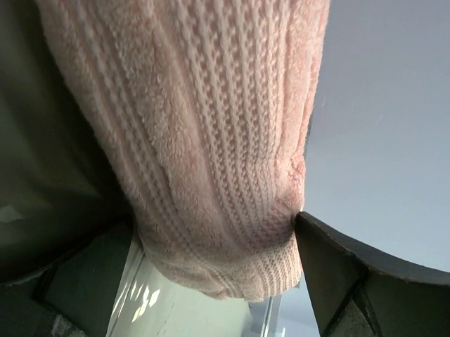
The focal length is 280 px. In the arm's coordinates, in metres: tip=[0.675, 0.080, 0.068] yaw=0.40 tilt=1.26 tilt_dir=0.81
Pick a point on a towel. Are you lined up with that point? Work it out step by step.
Towel: pixel (193, 90)
Going straight down, the gripper lands at: (214, 215)
Offset right in the picture: about -0.038 m
Offset up in the picture: about 0.072 m
Picture right, in the arm's axes = (cos(yaw), sin(yaw)) = (cos(0.40), sin(0.40)) = (0.921, 0.389)
Picture up, in the arm's axes = (-sin(yaw), cos(yaw)) = (-0.389, 0.921)
Move = offset right * picture right + offset up * picture up = -0.038 * (0.921, 0.389) + 0.072 * (-0.389, 0.921) = (-0.063, 0.052) m
New position = tip + move = (0.675, 0.080) + (-0.063, 0.052) = (0.612, 0.132) m
Length of the move = sqrt((-0.063)^2 + 0.052^2) = 0.082 m
Lined up (within 0.02 m)? 0.082 >= 0.02, so no
